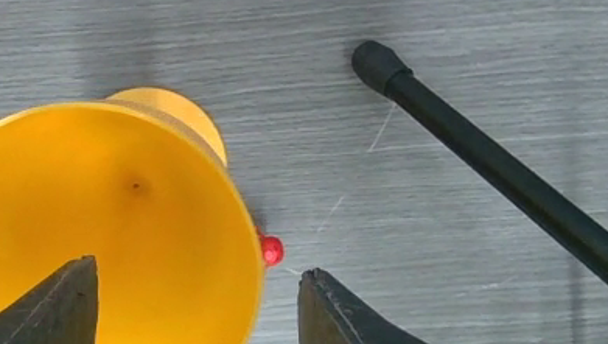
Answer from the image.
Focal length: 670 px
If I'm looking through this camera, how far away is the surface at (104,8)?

Somewhere near 30.2 centimeters.

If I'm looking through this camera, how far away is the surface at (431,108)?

Somewhere near 28.2 centimeters.

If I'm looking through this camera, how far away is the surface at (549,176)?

Somewhere near 34.1 centimeters.

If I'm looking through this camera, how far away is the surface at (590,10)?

Somewhere near 33.2 centimeters.

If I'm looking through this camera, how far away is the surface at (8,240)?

Somewhere near 17.9 centimeters.

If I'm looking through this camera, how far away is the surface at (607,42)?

Somewhere near 33.5 centimeters.

